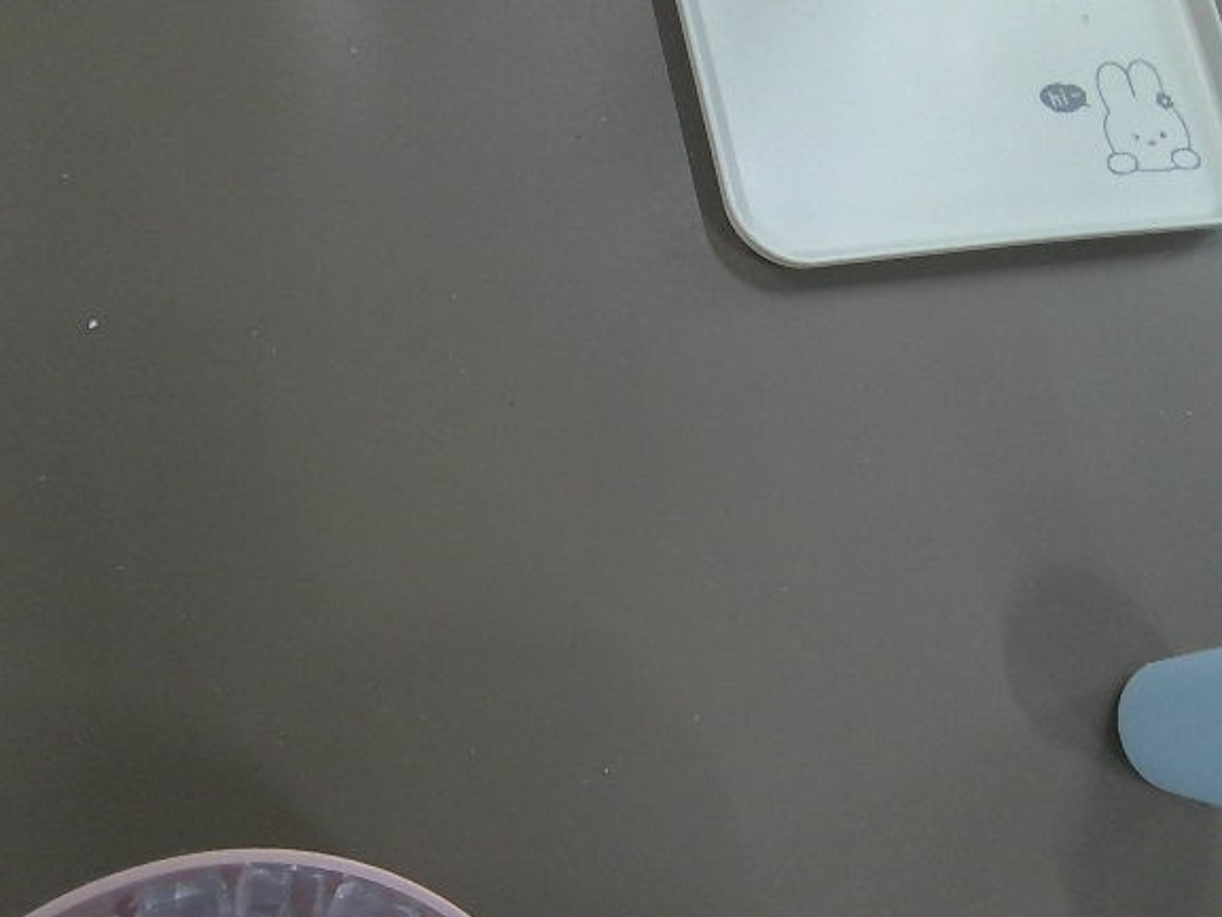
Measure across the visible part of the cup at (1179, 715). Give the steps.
Real size: about 5.8 cm
Edge pixels: (1179, 655), (1179, 795)
Size in pixels = 795 - 655 = 140 px
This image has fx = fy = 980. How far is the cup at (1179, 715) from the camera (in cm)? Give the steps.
Distance = focal length * real size / size in pixels = 980 * 5.8 / 140 = 40.6 cm
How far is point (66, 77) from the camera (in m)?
0.383
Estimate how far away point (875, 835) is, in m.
0.401
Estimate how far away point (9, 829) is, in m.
0.331
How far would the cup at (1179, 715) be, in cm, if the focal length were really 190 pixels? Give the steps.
Distance = focal length * real size / size in pixels = 190 * 5.8 / 140 = 7.9 cm
